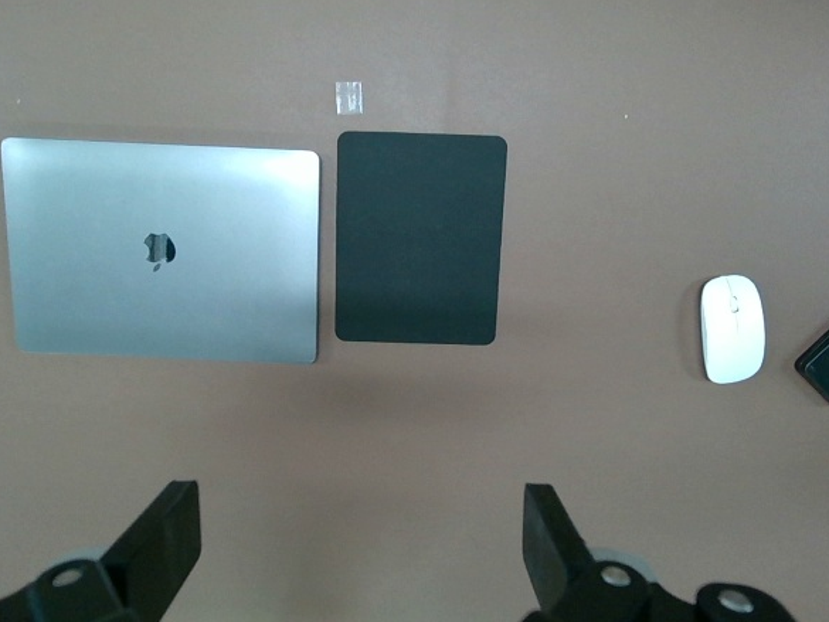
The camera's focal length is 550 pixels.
Lining the jaws up with the silver laptop at (152, 250) requires a translation of 0.23 meters left and 0.07 meters up.
The along-axis distance from the fingertips to the silver laptop at (152, 250) works out to 0.38 meters.
